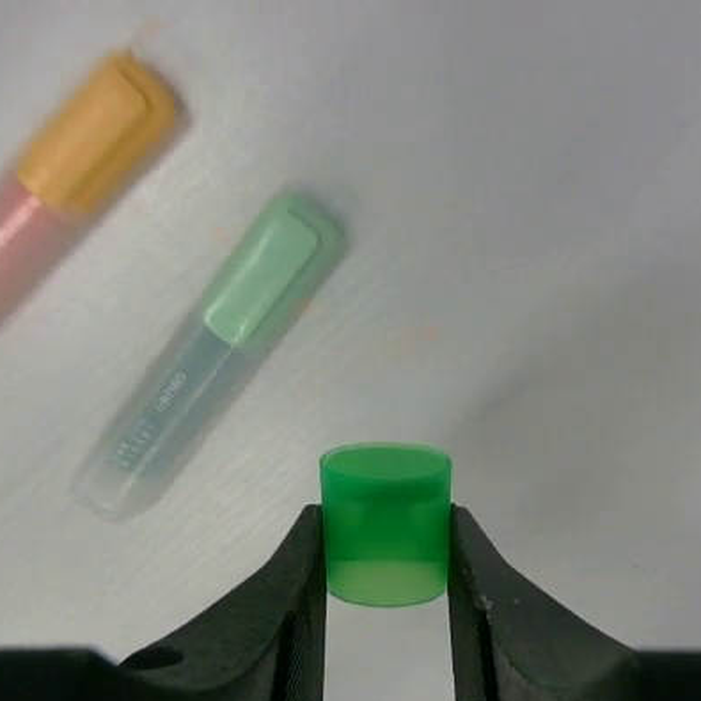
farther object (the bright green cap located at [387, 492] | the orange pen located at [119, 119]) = The orange pen
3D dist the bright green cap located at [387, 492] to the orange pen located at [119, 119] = 13.3 centimetres
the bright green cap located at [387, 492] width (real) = 2.4 centimetres
